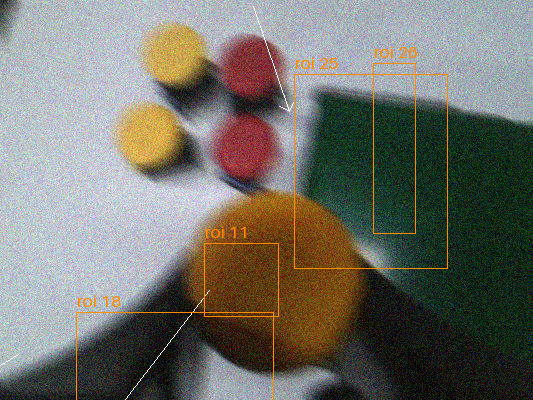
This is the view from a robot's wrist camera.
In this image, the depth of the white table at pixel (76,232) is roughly 30.6 cm.
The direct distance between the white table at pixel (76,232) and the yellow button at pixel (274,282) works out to 26.0 cm.
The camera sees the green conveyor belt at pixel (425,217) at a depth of 23.3 cm.
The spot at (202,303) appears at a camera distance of 9.0 cm.
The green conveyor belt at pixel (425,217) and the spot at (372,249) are 3.5 cm apart.
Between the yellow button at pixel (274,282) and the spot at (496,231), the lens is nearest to the yellow button at pixel (274,282).
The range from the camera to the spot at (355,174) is 23.9 cm.
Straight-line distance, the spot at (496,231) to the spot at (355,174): 8.4 cm.
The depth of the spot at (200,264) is 9.2 cm.
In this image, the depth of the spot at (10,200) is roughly 31.1 cm.
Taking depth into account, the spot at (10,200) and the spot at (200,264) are 28.3 cm apart.
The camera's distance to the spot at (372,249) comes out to 23.1 cm.
